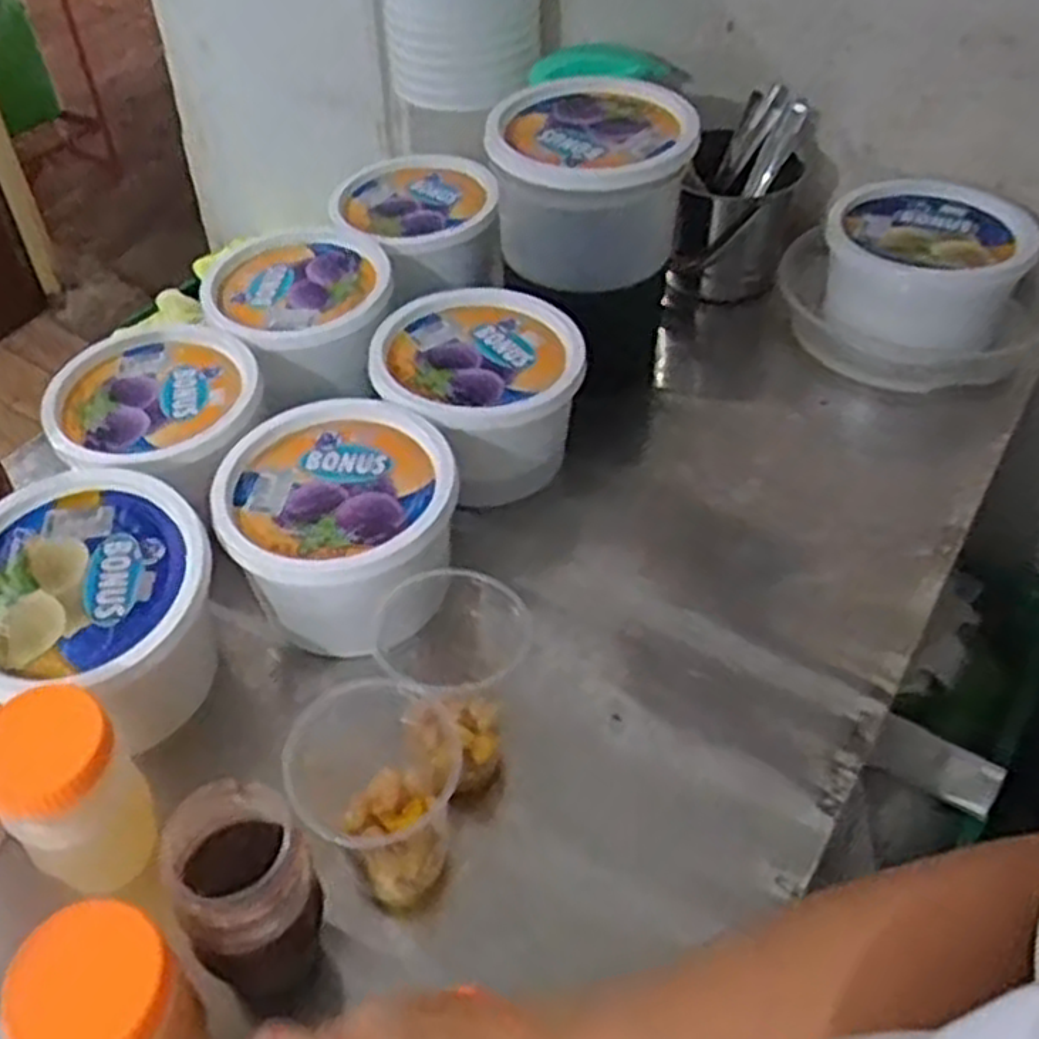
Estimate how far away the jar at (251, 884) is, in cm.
53.6
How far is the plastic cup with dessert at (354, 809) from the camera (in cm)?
56.4
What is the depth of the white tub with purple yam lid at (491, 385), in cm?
84.0
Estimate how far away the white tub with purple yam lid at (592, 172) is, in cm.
87.8
